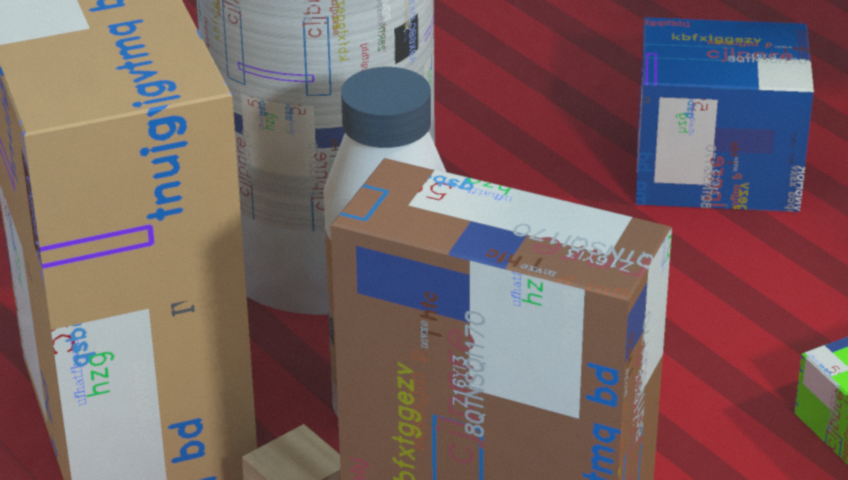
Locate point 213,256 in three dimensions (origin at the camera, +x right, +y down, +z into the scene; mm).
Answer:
(-68, 5, 724)

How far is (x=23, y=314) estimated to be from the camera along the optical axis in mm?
803

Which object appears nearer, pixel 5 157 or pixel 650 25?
pixel 5 157

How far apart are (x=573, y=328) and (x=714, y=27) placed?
32.6 cm

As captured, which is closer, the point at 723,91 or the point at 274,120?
the point at 274,120

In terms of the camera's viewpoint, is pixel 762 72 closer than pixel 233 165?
No

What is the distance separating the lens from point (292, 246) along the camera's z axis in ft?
2.77

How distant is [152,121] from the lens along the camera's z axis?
2.251ft

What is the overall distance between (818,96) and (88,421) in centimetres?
39.3

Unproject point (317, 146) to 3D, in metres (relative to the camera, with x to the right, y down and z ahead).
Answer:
(-0.039, -0.034, 0.815)

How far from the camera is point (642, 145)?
89.9 cm

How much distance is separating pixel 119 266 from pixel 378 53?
0.14 metres

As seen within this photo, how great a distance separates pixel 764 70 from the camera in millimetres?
889

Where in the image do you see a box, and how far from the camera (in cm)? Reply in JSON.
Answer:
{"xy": [723, 114], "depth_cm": 88.7}

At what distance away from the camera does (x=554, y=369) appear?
631 mm

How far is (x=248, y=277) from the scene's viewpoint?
0.86 meters

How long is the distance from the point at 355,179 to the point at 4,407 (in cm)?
17.1

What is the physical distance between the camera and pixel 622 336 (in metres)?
0.61
